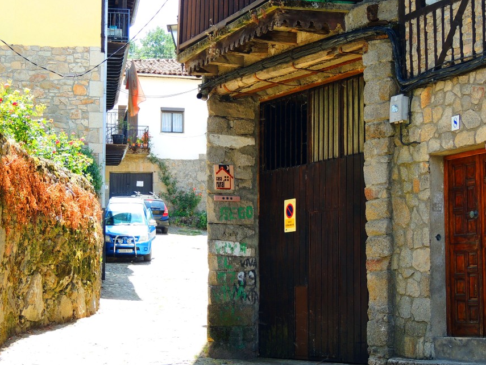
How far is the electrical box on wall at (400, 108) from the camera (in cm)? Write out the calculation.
Endpoints: (399, 94), (398, 123)
Physical size ≈ 28.3 cm
Size in the image = √((399 − 398)² + (123 − 94)²) = 29 px
Focal length ≈ 760 px
Distance from the camera = focal length × physical size / size in the image = 760 × 28.3 / 29 = 741.7 cm
